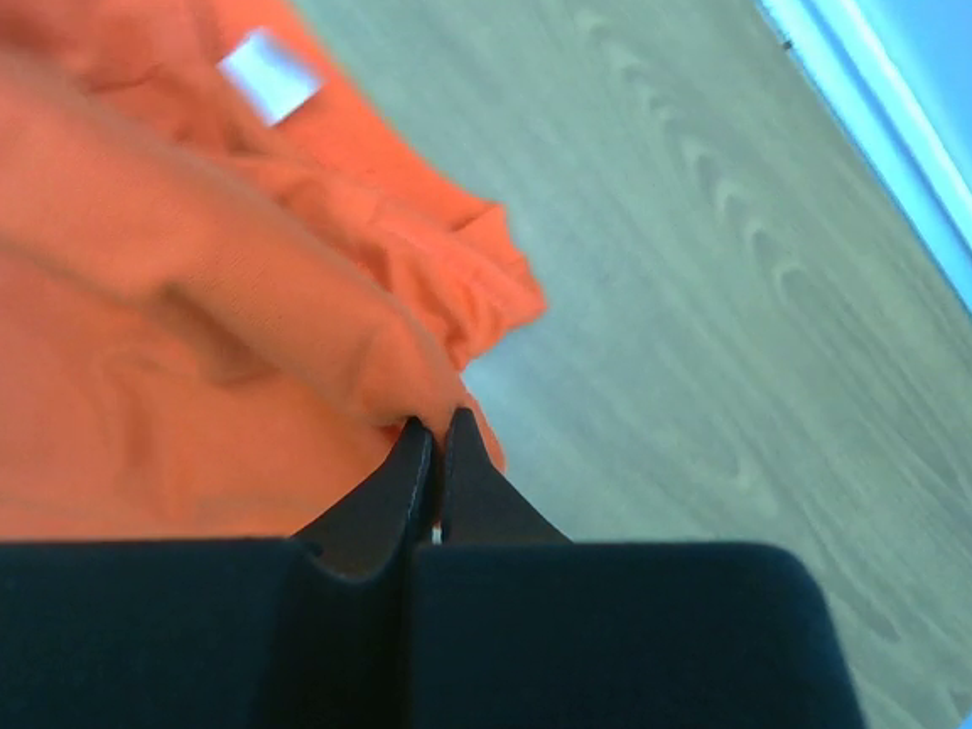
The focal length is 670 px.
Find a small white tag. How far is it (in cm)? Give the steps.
Location: (260, 70)
Edges: (238, 47), (297, 107)
Apparent size = √((297 − 238)² + (107 − 47)²) = 84 px
Physical size ≈ 2.6 cm
Depth = focal length × physical size / apparent size = 670 × 2.6 / 84 = 20.7 cm
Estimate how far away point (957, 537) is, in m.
0.334
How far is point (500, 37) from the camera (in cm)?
24.7
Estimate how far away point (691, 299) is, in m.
0.280
